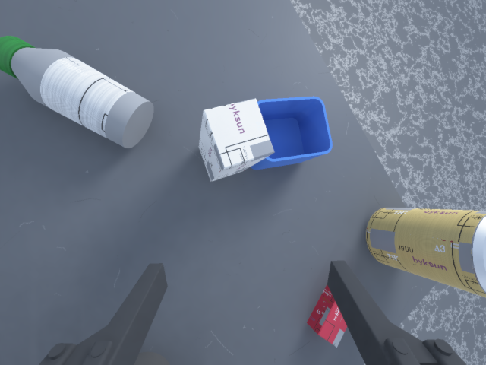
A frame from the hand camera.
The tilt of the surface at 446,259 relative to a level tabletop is 90°.
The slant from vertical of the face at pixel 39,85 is 53°.
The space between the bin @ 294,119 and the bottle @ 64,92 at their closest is 9.1 centimetres.
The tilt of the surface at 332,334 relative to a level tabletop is 0°.
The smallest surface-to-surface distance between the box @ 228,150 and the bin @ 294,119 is 0.9 centimetres.
